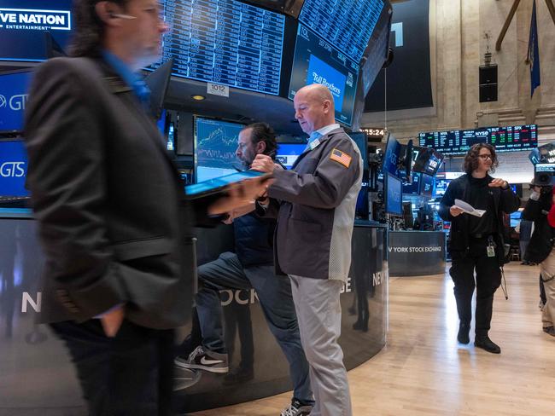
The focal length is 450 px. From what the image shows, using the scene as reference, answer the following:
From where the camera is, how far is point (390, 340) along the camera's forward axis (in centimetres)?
423

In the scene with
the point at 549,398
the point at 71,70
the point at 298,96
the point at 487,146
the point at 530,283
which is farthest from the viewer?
the point at 530,283

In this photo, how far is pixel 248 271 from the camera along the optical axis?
257 centimetres

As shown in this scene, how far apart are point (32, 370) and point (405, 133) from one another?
16.7 metres

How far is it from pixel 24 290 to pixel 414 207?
44.8 feet

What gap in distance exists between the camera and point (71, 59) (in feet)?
2.86

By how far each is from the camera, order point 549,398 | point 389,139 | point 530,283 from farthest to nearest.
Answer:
1. point 530,283
2. point 389,139
3. point 549,398

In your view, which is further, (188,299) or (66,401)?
(66,401)

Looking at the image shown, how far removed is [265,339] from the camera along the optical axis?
278cm

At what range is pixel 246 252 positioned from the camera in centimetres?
254

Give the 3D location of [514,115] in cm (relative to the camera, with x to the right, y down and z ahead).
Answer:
(836, -327, 1578)

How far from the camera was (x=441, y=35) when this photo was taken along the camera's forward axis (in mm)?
16922

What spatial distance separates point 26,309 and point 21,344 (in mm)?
171

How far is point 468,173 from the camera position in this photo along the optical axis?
4.13 meters

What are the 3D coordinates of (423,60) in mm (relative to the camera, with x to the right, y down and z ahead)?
(5349, -5411, 16438)

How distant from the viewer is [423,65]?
53.9 feet

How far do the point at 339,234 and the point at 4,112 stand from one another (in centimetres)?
260

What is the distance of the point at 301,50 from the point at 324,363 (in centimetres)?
329

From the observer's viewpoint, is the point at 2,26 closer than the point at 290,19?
Yes

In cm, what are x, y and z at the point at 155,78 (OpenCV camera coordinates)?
(-86, -91, 315)

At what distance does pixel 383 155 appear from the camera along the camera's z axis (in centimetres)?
692

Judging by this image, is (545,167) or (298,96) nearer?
(298,96)

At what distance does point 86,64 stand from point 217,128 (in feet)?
9.54
